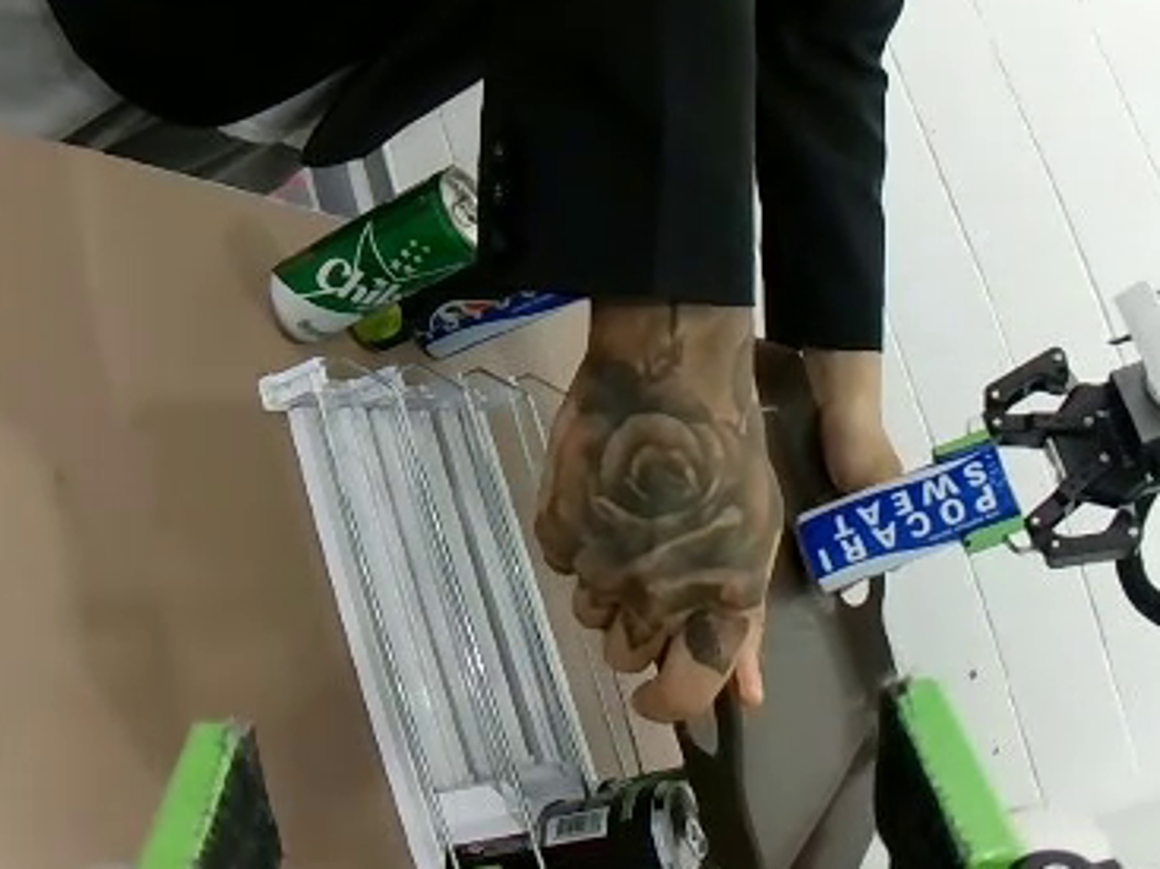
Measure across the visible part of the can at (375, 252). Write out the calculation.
Physical span ≈ 4.7 cm
Endpoints: (358, 219), (399, 297)
Span in the image = √((399 - 358)² + (297 - 219)²) = 88 px
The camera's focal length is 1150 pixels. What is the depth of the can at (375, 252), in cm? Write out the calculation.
Distance from the camera = focal length · physical span / span in the image = 1150 · 4.7 / 88 = 61.4 cm
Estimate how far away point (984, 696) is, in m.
1.980
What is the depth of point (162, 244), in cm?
55.6
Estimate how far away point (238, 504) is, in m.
0.545
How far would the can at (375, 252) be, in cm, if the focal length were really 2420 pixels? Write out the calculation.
Distance from the camera = focal length · physical span / span in the image = 2420 · 4.7 / 88 = 129.2 cm
